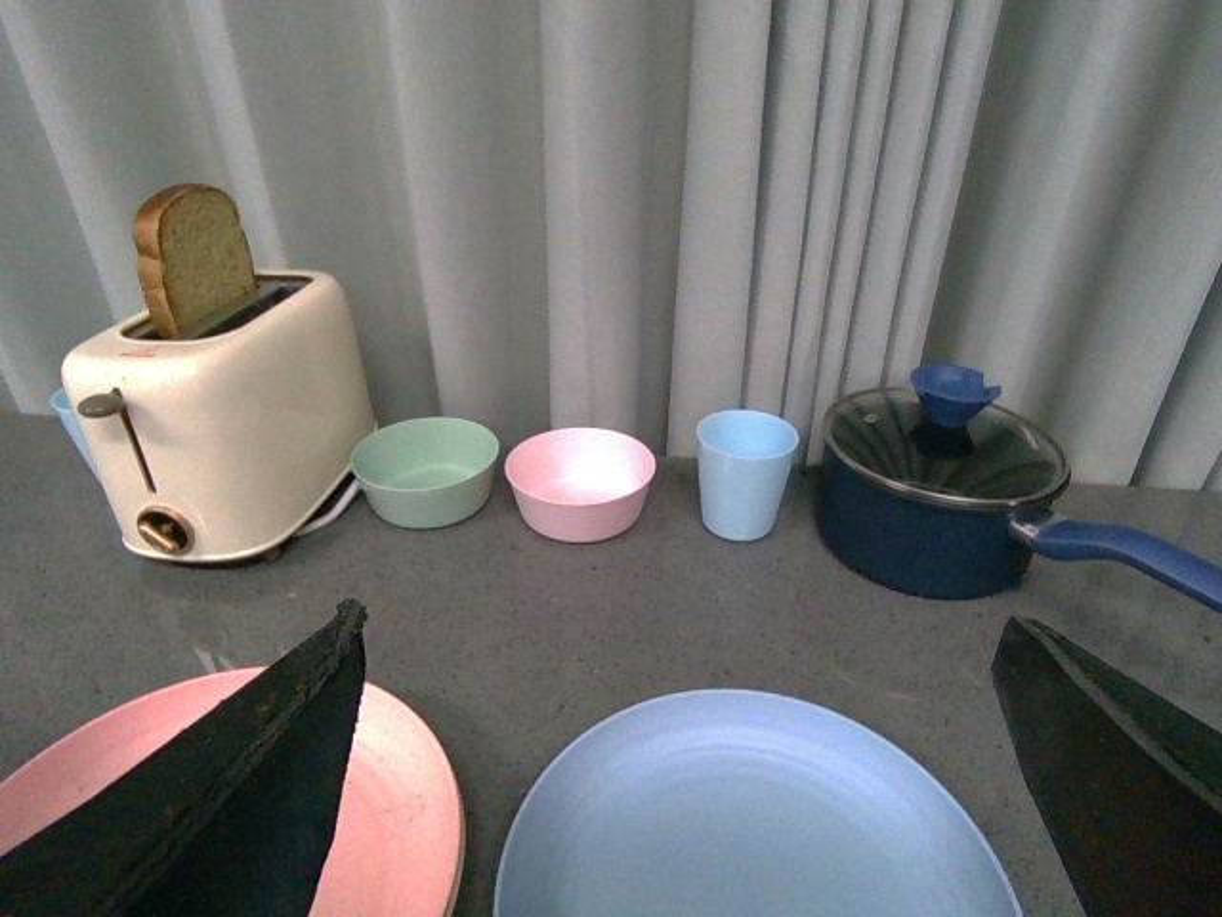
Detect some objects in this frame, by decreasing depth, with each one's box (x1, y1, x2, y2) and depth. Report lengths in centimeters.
1. green bowl: [351, 416, 500, 529], 66.3 cm
2. pink bowl: [506, 428, 657, 543], 64.5 cm
3. bread slice: [134, 183, 256, 338], 54.8 cm
4. light blue cup: [697, 409, 800, 541], 54.3 cm
5. dark blue pot: [817, 449, 1031, 600], 51.7 cm
6. cream toaster: [61, 271, 376, 564], 50.1 cm
7. light blue plate: [495, 690, 1022, 917], 38.7 cm
8. pink plate: [0, 669, 464, 917], 35.3 cm

